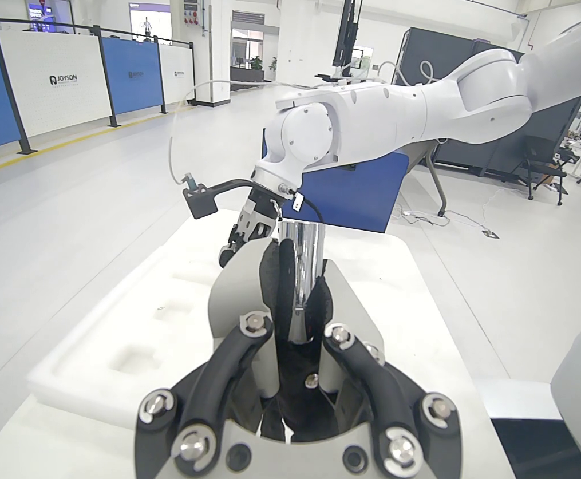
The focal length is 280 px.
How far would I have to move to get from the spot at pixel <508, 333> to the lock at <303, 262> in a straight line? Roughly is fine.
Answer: ~1.8 metres
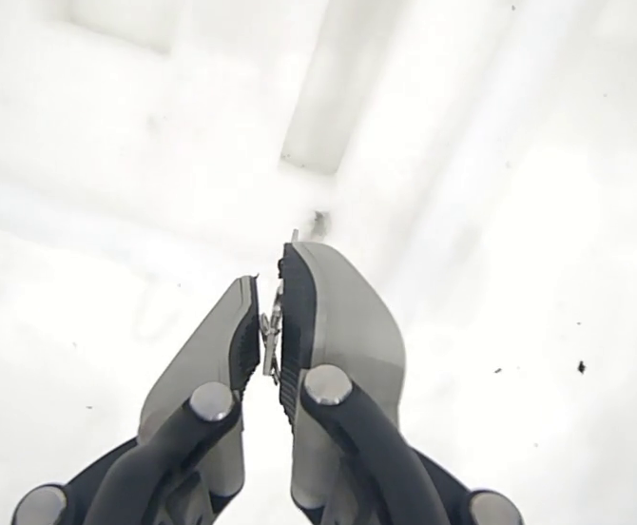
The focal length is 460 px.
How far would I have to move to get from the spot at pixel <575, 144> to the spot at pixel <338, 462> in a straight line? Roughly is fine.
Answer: ~0.2 metres
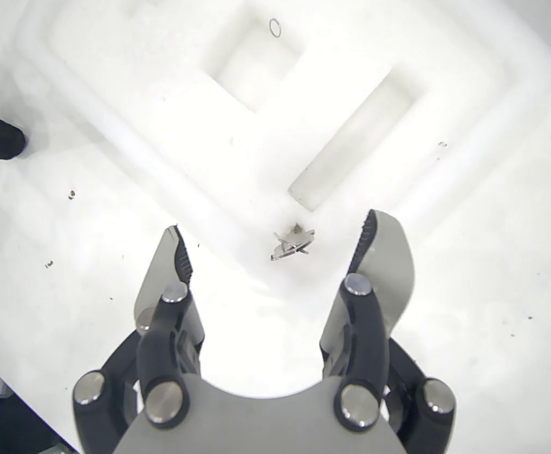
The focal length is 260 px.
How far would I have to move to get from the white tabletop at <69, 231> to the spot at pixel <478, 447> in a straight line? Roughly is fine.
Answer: ~0.4 metres
